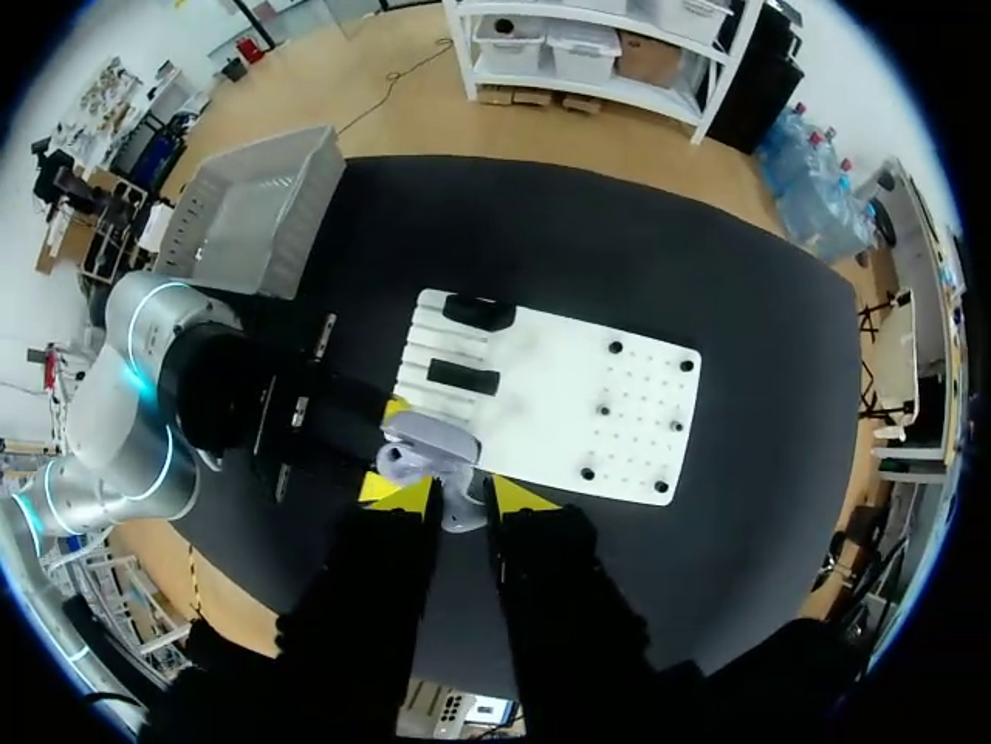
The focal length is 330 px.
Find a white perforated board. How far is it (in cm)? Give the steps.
Location: (576, 411)
Edges: (526, 479), (564, 317)
Span in pixels = sqrt((564 - 526)**2 + (479 - 317)**2) = 166 px
True span ~ 15.5 cm
Distance from the camera = focal length * true span / span in pixels = 330 * 15.5 / 166 = 30.8 cm
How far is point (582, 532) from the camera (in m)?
0.08
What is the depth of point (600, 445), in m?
0.28
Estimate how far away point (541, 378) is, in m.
0.30
